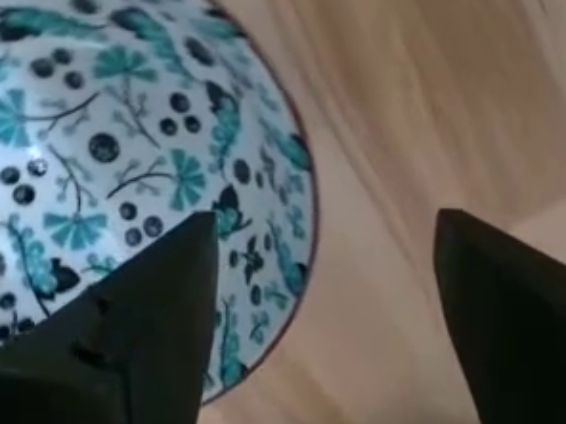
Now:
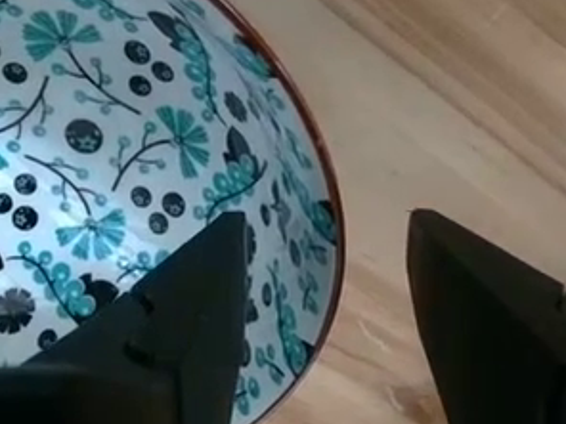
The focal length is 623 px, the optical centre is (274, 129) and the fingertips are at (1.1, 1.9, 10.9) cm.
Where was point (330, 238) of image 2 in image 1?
[295, 291]
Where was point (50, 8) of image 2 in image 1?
[130, 46]
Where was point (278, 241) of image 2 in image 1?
[240, 282]
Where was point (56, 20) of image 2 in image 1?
[129, 55]
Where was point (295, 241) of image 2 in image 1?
[259, 286]
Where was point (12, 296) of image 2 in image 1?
out of view
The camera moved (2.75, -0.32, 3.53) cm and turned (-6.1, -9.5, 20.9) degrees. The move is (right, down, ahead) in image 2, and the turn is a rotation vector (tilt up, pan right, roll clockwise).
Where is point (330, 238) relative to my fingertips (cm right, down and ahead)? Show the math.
Same point in image 1: (295, 291)
Lens distortion: small
With the camera's turn undone = (295, 291) rotated by (6.1, 9.5, -20.9) degrees = (442, 190)
Shift in x = 442 − 330 = 112 px
Pixels from centre = 442 − 274 = 168 px
Depth = (focal length × move right − pixels from centre × move ahead) / shift = (623 × 2.75 − 168 × 3.53) / 112 = (1713.25 − 593.04) / 112 = 1120.21 / 112 = 10.0 cm
Right of the camera = (x − centre x) × depth / focal length = (330 − 274) × 10.0 / 623 = 0.9 cm
Down from the camera = (y − centre y) × depth / focal length = (238 − 129) × 10.0 / 623 = 1.7 cm
Offset = (right, down, depth) − fingertips = (0.9, 1.7, 10.0) − (1.1, 1.9, 10.9) = (-0.2, -0.2, -0.9) cm
Is that point where the fingertips would close? yes
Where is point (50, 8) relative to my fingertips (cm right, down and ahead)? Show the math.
Same point in image 1: (130, 46)
Lens distortion: small
With the camera's turn undone = (130, 46) rotated by (6.1, 9.5, -20.9) degrees = (201, 20)
Shift in x = 201 − 50 = 151 px
Pixels from centre = 201 − 274 = -73 px
Depth = (focal length × move right − pixels from centre × move ahead) / shift = (623 × 2.75 − (-73) × 3.53) / 151 = (1713.25 − (-257.69)) / 151 = 1970.94 / 151 = 13.1 cm
Right of the camera = (x − centre x) × depth / focal length = (50 − 274) × 13.1 / 623 = -4.7 cm
Down from the camera = (y − centre y) × depth / focal length = (8 − 129) × 13.1 / 623 = -2.5 cm
Offset = (right, down, depth) − fingertips = (-4.7, -2.5, 13.1) − (1.1, 1.9, 10.9) = (-5.8, -4.4, 2.2) cm
Is that point where the fingertips would close? no
